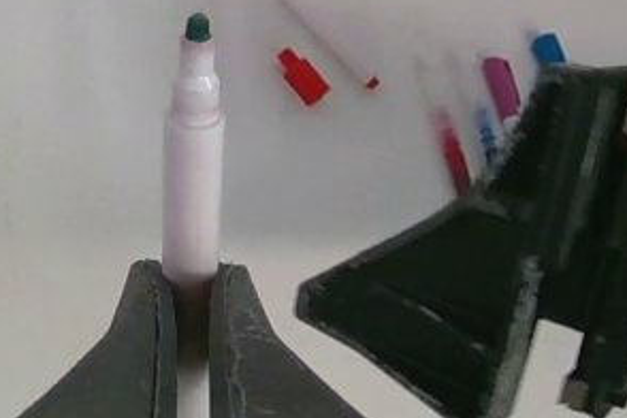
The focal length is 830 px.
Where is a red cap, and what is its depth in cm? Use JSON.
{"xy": [303, 77], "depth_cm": 46.7}
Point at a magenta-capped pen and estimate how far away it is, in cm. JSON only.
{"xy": [497, 67], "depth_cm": 51.8}
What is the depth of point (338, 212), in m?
0.45
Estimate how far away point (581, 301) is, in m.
0.23
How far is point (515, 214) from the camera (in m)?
0.21
